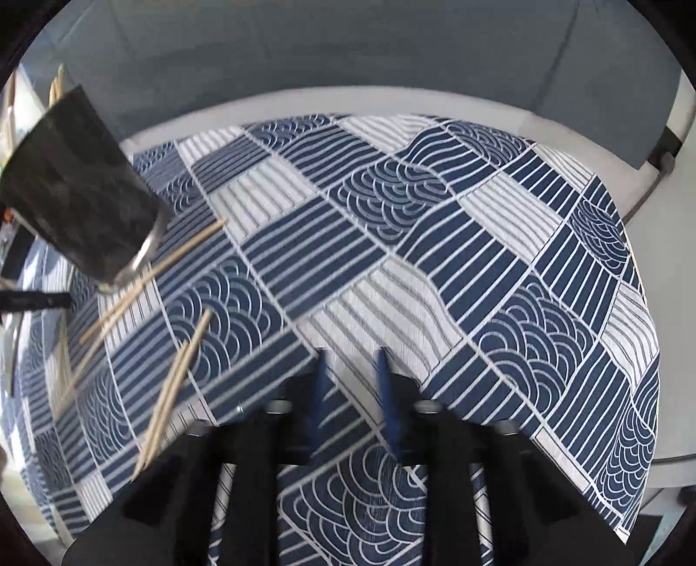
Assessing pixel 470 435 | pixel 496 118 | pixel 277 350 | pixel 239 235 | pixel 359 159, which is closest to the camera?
pixel 470 435

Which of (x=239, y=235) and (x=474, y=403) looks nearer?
(x=474, y=403)

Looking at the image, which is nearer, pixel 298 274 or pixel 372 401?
pixel 372 401

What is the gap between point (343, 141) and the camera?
219mm

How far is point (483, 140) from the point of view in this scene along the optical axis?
212 mm

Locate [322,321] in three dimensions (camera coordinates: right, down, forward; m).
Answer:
(-0.014, 0.018, 0.150)

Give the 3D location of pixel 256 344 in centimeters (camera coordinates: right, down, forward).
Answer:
(-5.3, 3.1, 14.7)

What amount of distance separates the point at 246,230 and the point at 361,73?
9.45 inches

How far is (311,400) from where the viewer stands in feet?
0.28

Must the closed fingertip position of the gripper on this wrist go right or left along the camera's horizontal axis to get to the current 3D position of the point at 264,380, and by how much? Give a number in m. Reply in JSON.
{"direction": "left", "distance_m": 0.047}

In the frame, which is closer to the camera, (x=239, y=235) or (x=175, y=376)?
(x=175, y=376)

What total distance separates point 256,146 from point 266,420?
251mm

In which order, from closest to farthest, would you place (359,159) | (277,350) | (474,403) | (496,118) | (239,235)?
(474,403)
(277,350)
(239,235)
(359,159)
(496,118)

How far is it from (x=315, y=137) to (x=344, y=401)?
0.23m

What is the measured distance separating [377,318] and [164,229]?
0.650 feet

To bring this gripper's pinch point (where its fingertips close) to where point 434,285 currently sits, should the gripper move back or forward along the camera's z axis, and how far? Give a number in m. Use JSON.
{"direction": "forward", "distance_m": 0.024}

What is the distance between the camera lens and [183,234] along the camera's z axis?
19.0 cm

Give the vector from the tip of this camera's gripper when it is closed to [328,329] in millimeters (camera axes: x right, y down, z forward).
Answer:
(-12, -15, 18)

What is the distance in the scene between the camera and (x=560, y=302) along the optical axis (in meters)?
0.14

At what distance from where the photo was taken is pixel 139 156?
274 millimetres

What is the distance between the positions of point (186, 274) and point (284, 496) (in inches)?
6.31

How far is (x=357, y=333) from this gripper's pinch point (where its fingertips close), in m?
0.02

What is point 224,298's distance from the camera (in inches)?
6.34

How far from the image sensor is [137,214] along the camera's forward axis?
16.3cm

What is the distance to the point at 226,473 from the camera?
0.11m

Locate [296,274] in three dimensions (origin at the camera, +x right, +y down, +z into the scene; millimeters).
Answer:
(-32, -9, 164)

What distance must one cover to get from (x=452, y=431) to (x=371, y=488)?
0.246 ft
